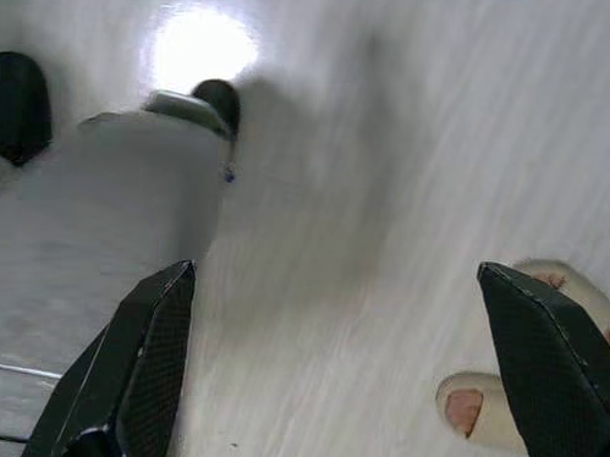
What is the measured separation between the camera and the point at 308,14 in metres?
0.540

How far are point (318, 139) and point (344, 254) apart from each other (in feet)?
0.506

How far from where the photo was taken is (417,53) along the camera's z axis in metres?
0.563

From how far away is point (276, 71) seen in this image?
560 millimetres

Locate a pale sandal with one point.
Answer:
(493, 409)

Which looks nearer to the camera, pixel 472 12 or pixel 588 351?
pixel 588 351

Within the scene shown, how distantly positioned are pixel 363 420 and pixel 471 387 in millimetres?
162

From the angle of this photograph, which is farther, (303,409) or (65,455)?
(303,409)

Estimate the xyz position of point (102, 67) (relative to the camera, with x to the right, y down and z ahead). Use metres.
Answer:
(-0.227, -0.180, 0.544)

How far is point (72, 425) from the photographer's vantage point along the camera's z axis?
68 mm

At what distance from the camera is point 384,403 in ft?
2.396

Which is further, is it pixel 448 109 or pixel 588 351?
pixel 448 109

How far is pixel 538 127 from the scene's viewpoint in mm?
603

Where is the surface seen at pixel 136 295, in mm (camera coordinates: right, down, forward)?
(-31, 12, 92)

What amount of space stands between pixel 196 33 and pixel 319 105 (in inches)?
6.29

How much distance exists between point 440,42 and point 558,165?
8.59 inches

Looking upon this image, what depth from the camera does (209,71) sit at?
0.555m

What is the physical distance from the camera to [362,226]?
634mm
